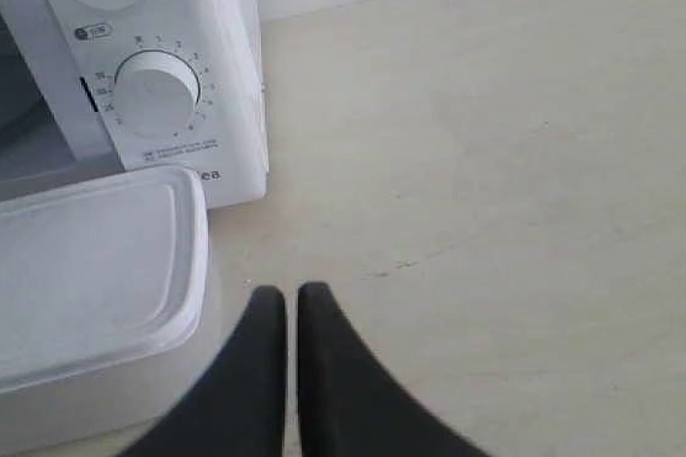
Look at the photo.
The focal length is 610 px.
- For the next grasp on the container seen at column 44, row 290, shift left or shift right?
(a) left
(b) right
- a
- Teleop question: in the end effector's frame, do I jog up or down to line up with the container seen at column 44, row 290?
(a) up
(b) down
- b
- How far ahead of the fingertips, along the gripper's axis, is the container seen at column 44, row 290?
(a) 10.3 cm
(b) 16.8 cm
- b
